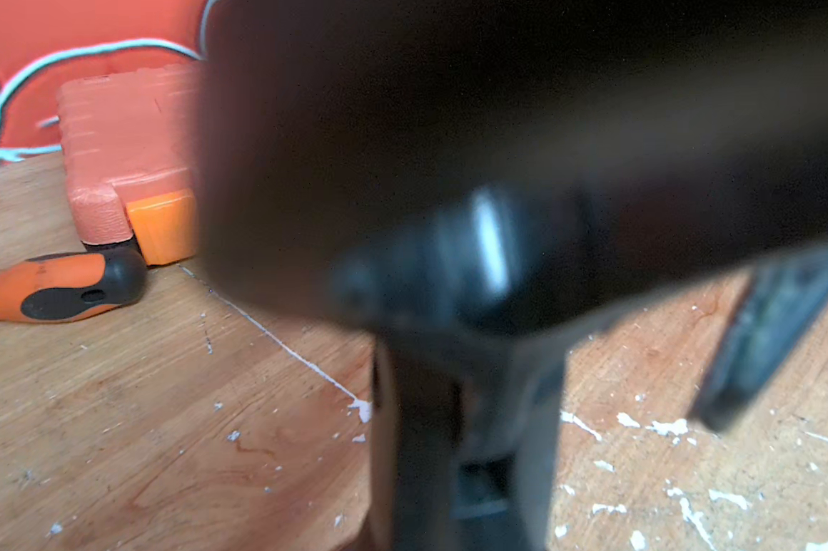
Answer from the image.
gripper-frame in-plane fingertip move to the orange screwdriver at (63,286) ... 0.193m to the left; 0.047m down
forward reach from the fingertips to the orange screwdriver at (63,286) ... 0.142m
